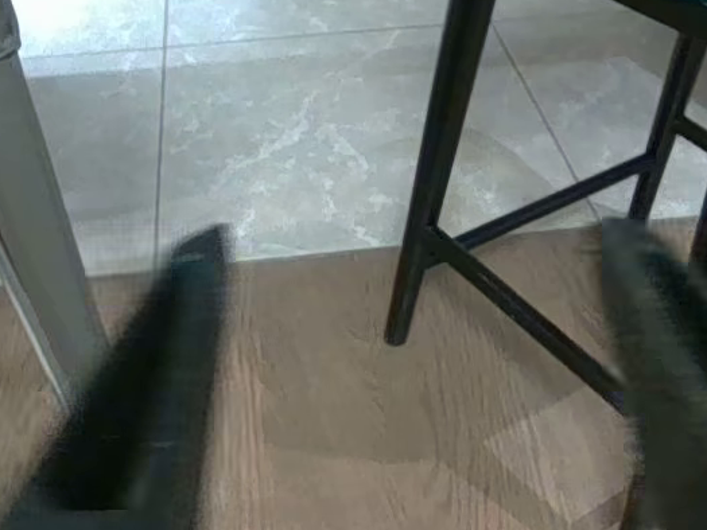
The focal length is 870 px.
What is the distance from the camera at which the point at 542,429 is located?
93.4cm

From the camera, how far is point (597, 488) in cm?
87.8

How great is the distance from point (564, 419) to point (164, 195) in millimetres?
639

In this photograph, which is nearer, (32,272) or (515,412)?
(32,272)

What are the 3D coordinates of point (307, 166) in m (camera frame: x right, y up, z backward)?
(-0.070, 0.145, -1.289)

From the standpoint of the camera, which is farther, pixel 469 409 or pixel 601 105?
pixel 601 105

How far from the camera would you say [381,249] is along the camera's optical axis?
115.4 cm

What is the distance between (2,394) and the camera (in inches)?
38.49

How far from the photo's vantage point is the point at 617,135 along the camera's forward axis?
4.386ft

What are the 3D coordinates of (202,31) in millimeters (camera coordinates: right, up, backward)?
(-278, 427, -1599)

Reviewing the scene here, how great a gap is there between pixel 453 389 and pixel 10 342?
0.529 m

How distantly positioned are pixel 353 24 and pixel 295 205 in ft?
1.743

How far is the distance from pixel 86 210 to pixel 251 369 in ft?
1.275

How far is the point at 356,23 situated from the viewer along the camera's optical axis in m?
1.617

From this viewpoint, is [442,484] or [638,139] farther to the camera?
[638,139]

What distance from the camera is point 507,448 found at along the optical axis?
0.917m

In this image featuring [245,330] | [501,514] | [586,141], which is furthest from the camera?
[586,141]

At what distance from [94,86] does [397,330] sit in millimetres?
760

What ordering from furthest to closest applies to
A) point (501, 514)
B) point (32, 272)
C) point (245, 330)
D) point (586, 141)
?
point (586, 141)
point (245, 330)
point (501, 514)
point (32, 272)

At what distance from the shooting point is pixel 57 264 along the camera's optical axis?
1.947 feet

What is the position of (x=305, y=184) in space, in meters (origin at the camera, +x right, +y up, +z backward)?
(-0.072, 0.114, -1.255)

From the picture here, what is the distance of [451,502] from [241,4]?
1139 millimetres

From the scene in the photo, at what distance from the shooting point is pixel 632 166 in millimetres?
1074
